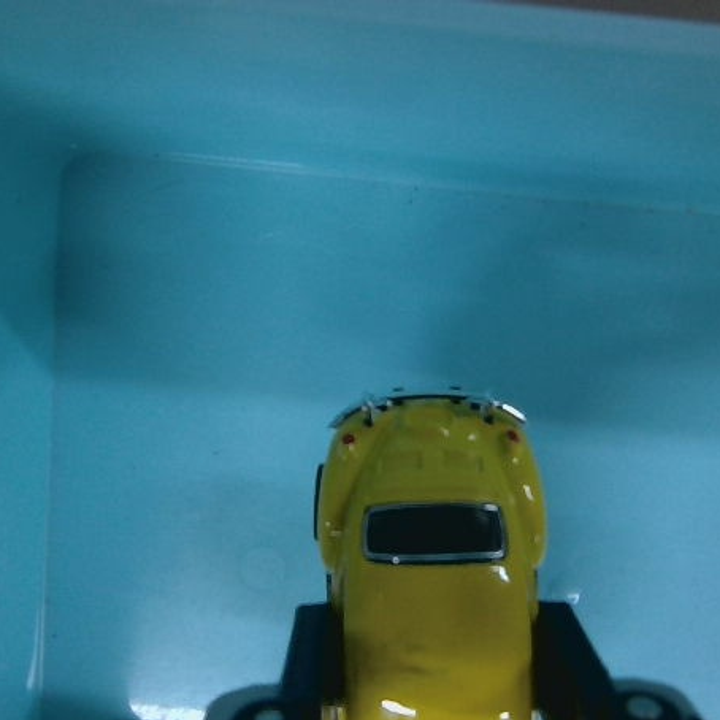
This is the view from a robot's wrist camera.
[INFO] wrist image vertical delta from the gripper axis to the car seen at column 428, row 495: Up by 0.038 metres.
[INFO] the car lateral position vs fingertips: Left by 0.002 metres.
